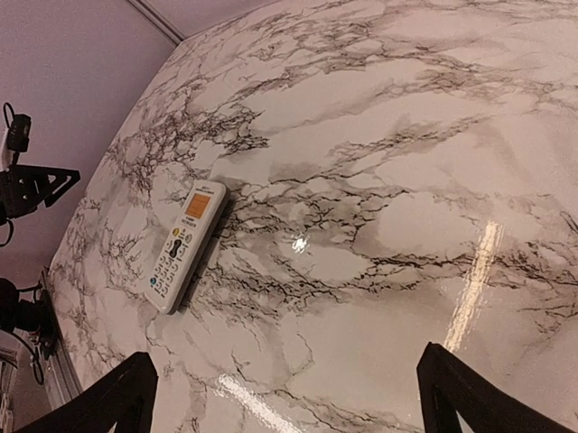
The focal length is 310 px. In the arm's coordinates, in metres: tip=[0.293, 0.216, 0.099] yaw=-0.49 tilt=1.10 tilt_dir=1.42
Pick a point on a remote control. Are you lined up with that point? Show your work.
Remote control: pixel (190, 236)
Going straight down, the gripper lands at: (372, 370)
Gap right in the picture ≈ -0.144 m
Gap up in the picture ≈ 0.118 m
Picture right, in the arm's axes = (cos(yaw), sin(yaw)) = (cos(-0.49), sin(-0.49)) = (0.882, -0.471)
Picture up, in the arm's axes = (-sin(yaw), cos(yaw)) = (0.471, 0.882)
Move = gap right * picture right + gap up * picture up = -0.144 * (0.882, -0.471) + 0.118 * (0.471, 0.882) = (-0.071, 0.172) m
Goal = tip + move = (0.293, 0.216) + (-0.071, 0.172) = (0.222, 0.388) m
Length of the move = sqrt((-0.071)^2 + 0.172^2) = 0.186 m
Lined up (within 0.02 m)? 0.186 >= 0.02, so no
